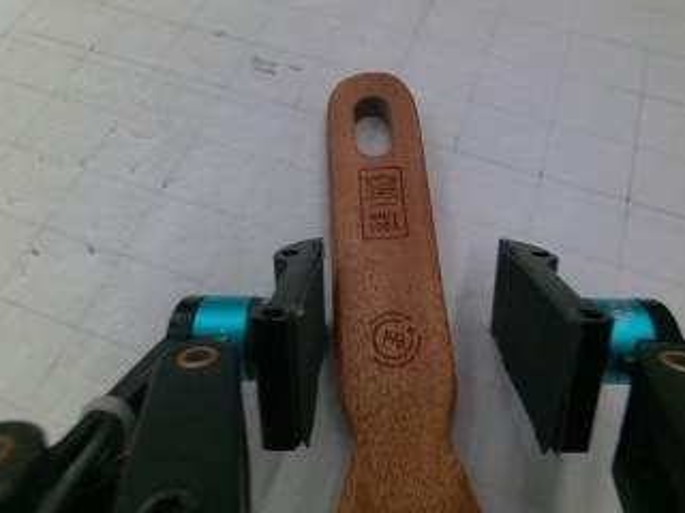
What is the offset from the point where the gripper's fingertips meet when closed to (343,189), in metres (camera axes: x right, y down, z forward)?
(-0.015, -0.024, 0.004)

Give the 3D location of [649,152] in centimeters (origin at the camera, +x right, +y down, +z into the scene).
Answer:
(8.7, -2.9, 12.6)

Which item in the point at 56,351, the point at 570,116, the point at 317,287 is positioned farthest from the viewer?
the point at 570,116

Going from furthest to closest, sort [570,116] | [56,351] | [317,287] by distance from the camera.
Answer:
[570,116] → [56,351] → [317,287]

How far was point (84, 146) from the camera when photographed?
135 millimetres

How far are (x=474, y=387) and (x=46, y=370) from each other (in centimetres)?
9.8

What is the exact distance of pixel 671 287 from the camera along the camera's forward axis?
110 millimetres

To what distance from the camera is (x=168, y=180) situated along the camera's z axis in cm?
12.9

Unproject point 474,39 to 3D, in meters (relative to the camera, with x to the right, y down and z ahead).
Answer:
(0.042, -0.070, 0.146)

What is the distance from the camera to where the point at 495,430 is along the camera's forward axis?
9.9cm

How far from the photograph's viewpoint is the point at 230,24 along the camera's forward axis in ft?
0.502

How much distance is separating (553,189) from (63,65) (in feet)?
0.499

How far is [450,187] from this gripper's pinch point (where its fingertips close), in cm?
3.2

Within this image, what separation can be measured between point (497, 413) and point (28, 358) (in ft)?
0.353

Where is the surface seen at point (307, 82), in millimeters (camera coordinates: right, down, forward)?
(-10, -53, 141)

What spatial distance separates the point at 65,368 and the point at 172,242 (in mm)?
37

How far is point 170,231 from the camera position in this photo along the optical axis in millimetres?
122

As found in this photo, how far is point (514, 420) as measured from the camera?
100mm

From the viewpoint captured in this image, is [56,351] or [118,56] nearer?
[56,351]

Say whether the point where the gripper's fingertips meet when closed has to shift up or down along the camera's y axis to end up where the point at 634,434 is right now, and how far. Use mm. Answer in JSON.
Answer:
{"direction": "down", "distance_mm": 18}

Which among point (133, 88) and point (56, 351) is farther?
point (133, 88)

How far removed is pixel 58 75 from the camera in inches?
5.78

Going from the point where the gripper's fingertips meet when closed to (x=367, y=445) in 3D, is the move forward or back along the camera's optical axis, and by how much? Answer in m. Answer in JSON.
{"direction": "back", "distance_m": 0.022}

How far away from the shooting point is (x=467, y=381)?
0.339 feet

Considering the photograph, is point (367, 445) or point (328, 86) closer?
point (367, 445)

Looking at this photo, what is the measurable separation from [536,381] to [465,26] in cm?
12.0

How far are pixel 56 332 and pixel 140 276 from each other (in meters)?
0.022
